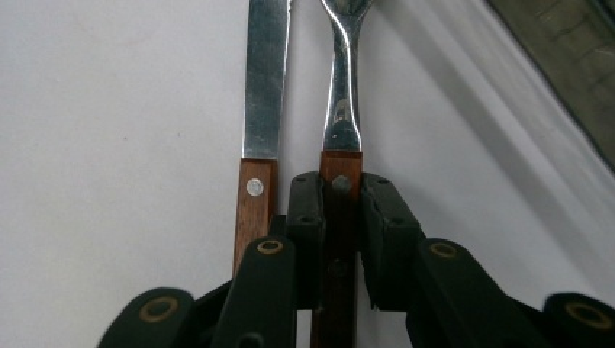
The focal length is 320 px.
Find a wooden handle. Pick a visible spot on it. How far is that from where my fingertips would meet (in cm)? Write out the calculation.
Where the fingertips would meet: pixel (332, 192), depth ≈ 11.2 cm
Wooden handle: pixel (257, 195), depth ≈ 9.0 cm
Ahead = object depth - fingertip depth = 9.0 - 11.2 = -2.2 cm
Right of the fingertips ≈ -2.3 cm
Down from the fingertips ≈ -0.1 cm
Distance = sqrt(ahead^2 + right^2 + down^2) = sqrt((-2.2)^2 + (-2.3)^2 + (-0.1)^2) = 3.2 cm
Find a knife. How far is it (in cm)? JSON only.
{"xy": [261, 90], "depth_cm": 11.2}
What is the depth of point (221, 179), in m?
0.115
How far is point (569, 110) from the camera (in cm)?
10.9
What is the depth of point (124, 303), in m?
0.118
